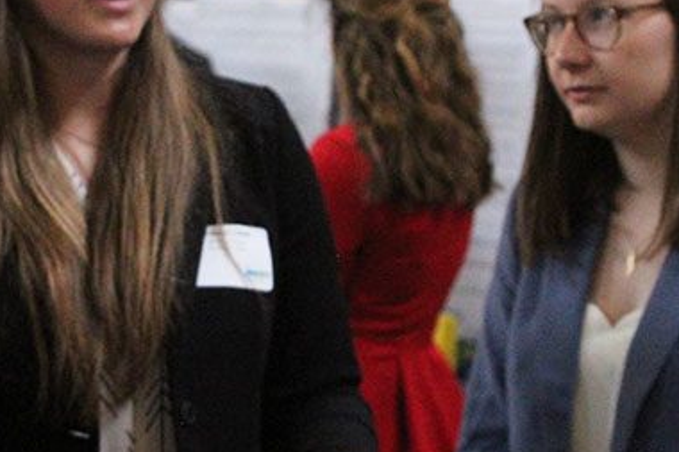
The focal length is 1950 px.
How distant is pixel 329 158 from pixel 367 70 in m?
0.20

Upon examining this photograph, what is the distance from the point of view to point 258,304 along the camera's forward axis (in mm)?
2268

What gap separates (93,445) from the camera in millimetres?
2206

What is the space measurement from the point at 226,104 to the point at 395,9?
1.73m

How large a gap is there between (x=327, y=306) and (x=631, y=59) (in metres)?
0.47

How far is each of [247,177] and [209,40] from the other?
14.5 ft

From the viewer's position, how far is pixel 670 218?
239 cm

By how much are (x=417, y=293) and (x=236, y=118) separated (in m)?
1.77

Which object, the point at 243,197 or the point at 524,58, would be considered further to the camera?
the point at 524,58

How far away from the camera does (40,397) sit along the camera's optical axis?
2.17m

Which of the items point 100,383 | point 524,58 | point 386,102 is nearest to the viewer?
point 100,383

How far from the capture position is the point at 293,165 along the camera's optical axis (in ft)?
7.81

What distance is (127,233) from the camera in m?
2.23

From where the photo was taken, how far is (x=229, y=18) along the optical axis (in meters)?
6.58

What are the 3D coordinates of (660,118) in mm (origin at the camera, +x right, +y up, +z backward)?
(394, 132, -2460)

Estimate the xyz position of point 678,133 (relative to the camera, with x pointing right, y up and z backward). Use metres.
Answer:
(0.41, 0.11, -2.43)

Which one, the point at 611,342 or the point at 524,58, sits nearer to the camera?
the point at 611,342

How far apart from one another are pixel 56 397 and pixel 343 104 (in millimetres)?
1950

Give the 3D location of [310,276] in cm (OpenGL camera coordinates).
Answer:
(-4, -6, -235)

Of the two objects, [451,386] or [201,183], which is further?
[451,386]

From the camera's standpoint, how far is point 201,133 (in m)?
2.33

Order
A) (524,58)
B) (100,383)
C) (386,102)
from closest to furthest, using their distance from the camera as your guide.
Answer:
(100,383)
(386,102)
(524,58)

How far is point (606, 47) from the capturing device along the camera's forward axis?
2.41m
